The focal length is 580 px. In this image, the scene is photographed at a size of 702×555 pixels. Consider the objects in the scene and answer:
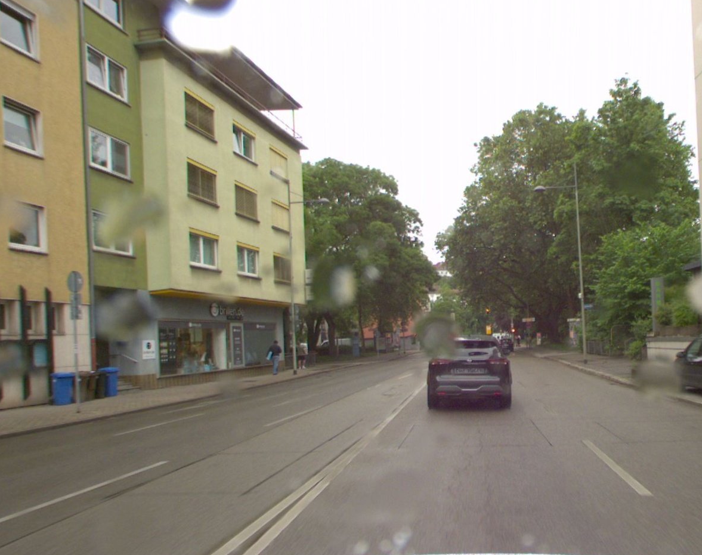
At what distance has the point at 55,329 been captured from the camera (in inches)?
810

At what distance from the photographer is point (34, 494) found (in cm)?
681

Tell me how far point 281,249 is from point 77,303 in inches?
521

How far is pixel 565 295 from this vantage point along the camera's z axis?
61004 mm

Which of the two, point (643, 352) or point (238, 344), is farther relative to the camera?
point (238, 344)

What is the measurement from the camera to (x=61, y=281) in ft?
67.3

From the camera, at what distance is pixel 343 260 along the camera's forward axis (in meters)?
48.9

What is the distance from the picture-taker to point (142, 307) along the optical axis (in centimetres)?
2405

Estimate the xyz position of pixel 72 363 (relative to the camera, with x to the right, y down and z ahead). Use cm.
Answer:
(-863, 285, 2065)

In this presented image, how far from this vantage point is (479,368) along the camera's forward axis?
1120 cm

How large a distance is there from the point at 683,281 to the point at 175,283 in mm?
25051

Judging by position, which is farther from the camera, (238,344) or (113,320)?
(238,344)

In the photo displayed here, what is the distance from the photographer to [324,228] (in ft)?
155

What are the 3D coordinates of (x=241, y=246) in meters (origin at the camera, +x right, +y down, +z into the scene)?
(-4.86, -1.35, 29.56)

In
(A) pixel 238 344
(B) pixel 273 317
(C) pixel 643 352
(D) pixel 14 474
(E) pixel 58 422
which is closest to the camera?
(D) pixel 14 474

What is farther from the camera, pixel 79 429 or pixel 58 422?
pixel 58 422

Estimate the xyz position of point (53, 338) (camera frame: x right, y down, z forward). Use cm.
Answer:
(-890, 200, 2016)

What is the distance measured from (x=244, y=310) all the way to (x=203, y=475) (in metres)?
24.3

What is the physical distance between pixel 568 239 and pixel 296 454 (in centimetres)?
3931

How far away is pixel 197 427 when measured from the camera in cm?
1157

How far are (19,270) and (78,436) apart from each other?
28.3 feet

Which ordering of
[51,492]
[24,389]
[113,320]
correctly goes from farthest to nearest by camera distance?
[113,320] > [24,389] > [51,492]

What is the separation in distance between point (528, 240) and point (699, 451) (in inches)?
1794
